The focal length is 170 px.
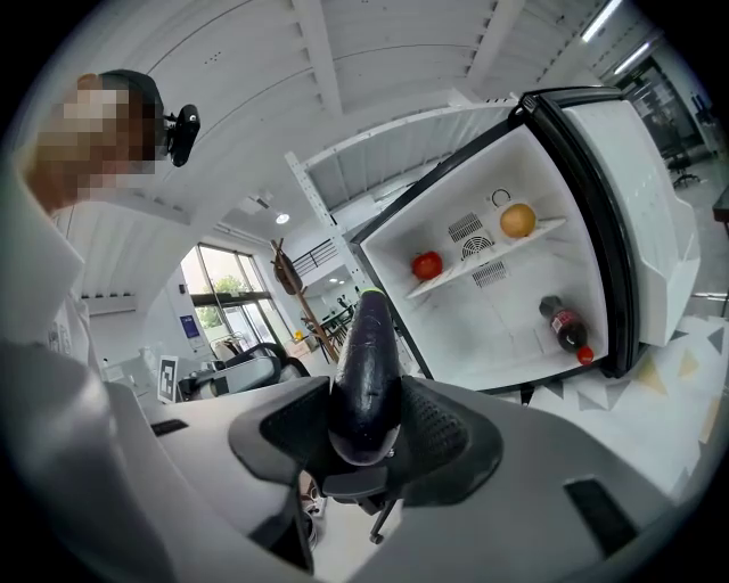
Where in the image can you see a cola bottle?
(565, 325)

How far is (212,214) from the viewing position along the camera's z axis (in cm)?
135.0

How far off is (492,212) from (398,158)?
40.28 inches

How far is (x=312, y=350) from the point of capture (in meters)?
5.06

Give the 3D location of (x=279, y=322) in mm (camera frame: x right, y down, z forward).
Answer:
(-2904, 1068, 5508)

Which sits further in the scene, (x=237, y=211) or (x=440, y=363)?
(x=237, y=211)

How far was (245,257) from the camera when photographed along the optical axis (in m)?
5.27

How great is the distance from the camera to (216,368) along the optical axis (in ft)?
0.63

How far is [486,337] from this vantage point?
452mm

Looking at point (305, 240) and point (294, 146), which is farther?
point (305, 240)

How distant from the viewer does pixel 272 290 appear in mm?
5660

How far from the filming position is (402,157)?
104.9 centimetres

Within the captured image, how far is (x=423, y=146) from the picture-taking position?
3.286ft

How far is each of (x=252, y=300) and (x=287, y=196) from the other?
3.27 metres

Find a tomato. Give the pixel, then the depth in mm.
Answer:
(427,267), 435 mm

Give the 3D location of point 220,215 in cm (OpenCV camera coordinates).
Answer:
(-149.6, -78.9, 139.7)

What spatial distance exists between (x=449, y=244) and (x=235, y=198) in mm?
1965

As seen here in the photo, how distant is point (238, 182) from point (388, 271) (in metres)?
1.87

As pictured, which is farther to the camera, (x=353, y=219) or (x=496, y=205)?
(x=353, y=219)
